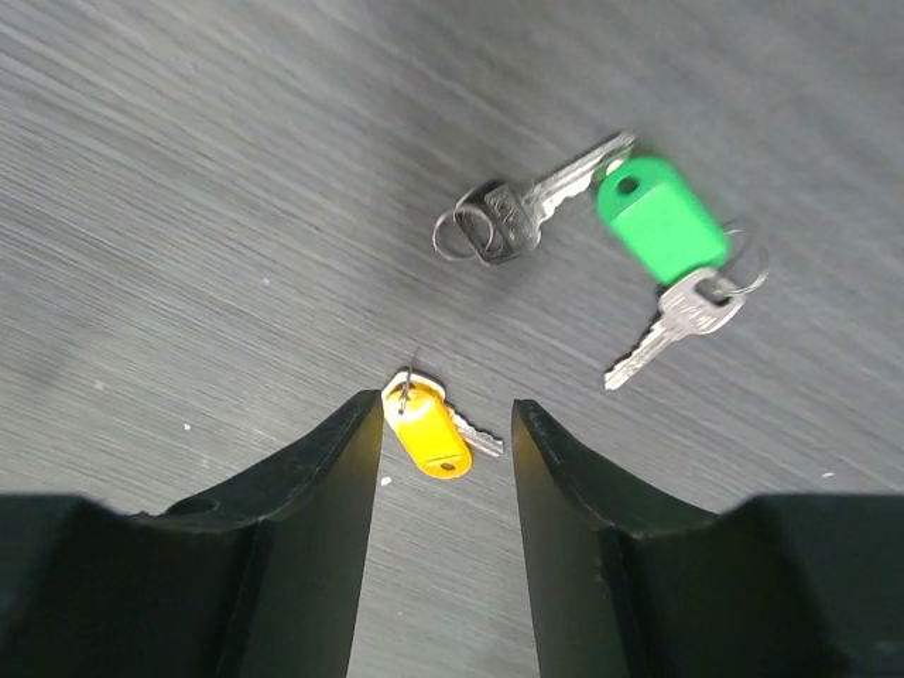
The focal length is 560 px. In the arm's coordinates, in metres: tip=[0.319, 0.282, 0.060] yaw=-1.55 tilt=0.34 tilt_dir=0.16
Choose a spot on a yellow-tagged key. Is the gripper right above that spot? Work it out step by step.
Yellow-tagged key: at (418, 417)
Where the gripper would land: (452, 330)
Error right in the picture ≈ -0.012 m
Error up in the picture ≈ -0.034 m
Picture right, in the arm's axes = (cos(yaw), sin(yaw)) = (cos(-1.55), sin(-1.55)) = (0.021, -1.000)
Picture up, in the arm's axes = (-sin(yaw), cos(yaw)) = (1.000, 0.021)
Move = error right * picture right + error up * picture up = -0.012 * (0.021, -1.000) + (-0.034) * (1.000, 0.021) = (-0.034, 0.011) m
New position = tip + move = (0.319, 0.282) + (-0.034, 0.011) = (0.285, 0.293) m
Length of the move = sqrt((-0.034)^2 + 0.011^2) = 0.036 m
Lined up (within 0.02 m)? 0.036 >= 0.02, so no
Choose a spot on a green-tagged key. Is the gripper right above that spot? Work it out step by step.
Green-tagged key: at (647, 205)
Where the gripper would land: (452, 330)
Error right in the picture ≈ 0.054 m
Error up in the picture ≈ 0.047 m
Picture right, in the arm's axes = (cos(yaw), sin(yaw)) = (cos(-1.55), sin(-1.55)) = (0.021, -1.000)
Picture up, in the arm's axes = (-sin(yaw), cos(yaw)) = (1.000, 0.021)
Move = error right * picture right + error up * picture up = 0.054 * (0.021, -1.000) + 0.047 * (1.000, 0.021) = (0.048, -0.053) m
New position = tip + move = (0.319, 0.282) + (0.048, -0.053) = (0.367, 0.229) m
Length of the move = sqrt(0.048^2 + (-0.053)^2) = 0.072 m
Lined up (within 0.02 m)? 0.072 >= 0.02, so no
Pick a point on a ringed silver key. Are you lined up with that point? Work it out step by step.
Ringed silver key: at (688, 314)
Where the gripper would land: (452, 330)
Error right in the picture ≈ 0.074 m
Error up in the picture ≈ 0.010 m
Picture right, in the arm's axes = (cos(yaw), sin(yaw)) = (cos(-1.55), sin(-1.55)) = (0.021, -1.000)
Picture up, in the arm's axes = (-sin(yaw), cos(yaw)) = (1.000, 0.021)
Move = error right * picture right + error up * picture up = 0.074 * (0.021, -1.000) + 0.010 * (1.000, 0.021) = (0.012, -0.074) m
New position = tip + move = (0.319, 0.282) + (0.012, -0.074) = (0.331, 0.208) m
Length of the move = sqrt(0.012^2 + (-0.074)^2) = 0.075 m
Lined up (within 0.02 m)? 0.075 >= 0.02, so no
